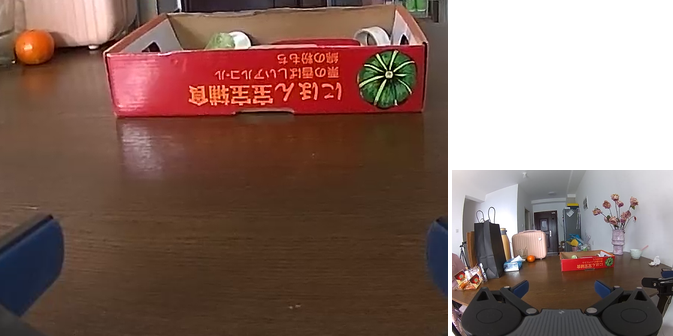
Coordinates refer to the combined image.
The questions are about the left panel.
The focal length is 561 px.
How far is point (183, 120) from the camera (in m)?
0.563
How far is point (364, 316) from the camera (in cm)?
27.2
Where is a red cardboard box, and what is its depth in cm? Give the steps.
Pixel: (268, 84)
Endpoints: (105, 67), (428, 57)
Span in the image = sqrt((428 - 105)^2 + (67 - 57)^2) = 323 px
Actual span ≈ 32.4 cm
Depth = focal length * actual span / span in the image = 561 * 32.4 / 323 = 56.3 cm
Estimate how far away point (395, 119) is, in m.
0.524
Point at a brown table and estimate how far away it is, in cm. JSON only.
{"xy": [283, 193], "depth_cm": 40.7}
